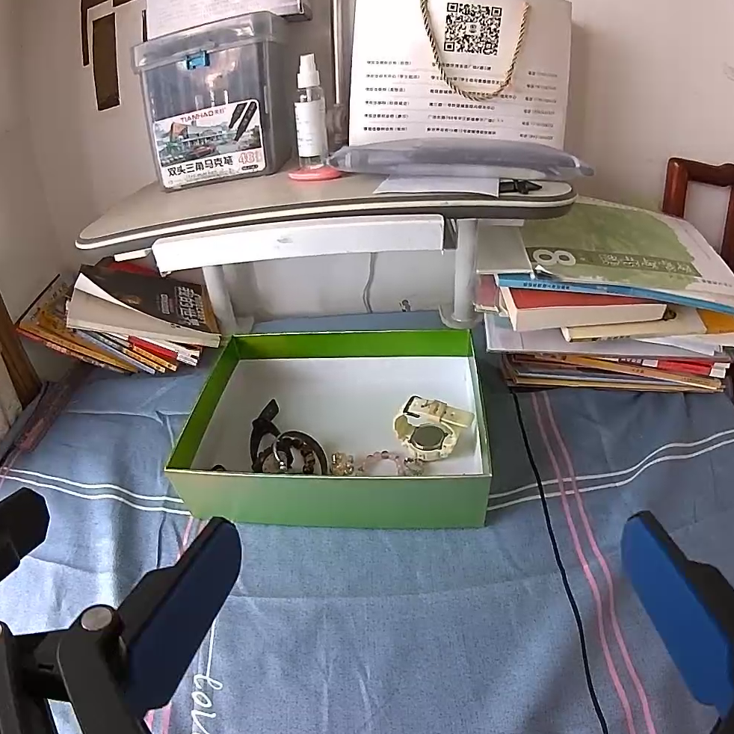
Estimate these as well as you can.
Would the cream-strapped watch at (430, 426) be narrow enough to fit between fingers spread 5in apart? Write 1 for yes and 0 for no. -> 1
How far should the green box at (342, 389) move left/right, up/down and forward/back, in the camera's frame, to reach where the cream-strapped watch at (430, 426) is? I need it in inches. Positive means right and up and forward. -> [4.0, -1.4, -2.5]
